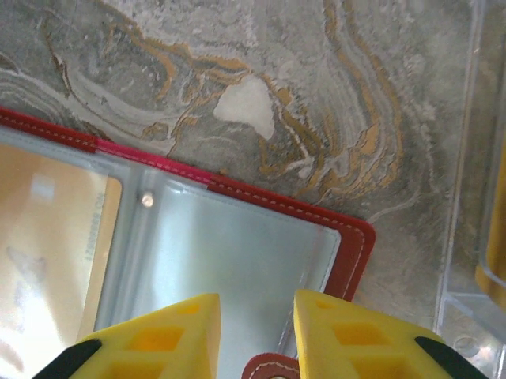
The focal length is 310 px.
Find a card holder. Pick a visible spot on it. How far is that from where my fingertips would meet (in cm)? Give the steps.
Where the fingertips would meet: pixel (257, 306), depth ≈ 9.3 cm
Card holder: pixel (195, 230), depth ≈ 10.5 cm
Forward = object depth − fingertip depth = 10.5 − 9.3 = 1.2 cm
Right of the fingertips ≈ -2.1 cm
Down from the fingertips ≈ -2.1 cm
Distance = √(forward² + right² + down²) = √(1.2² + (-2.1)² + (-2.1)²) = 3.2 cm
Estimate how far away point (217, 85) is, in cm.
10.4
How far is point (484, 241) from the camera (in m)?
0.101
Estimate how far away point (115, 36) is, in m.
0.106
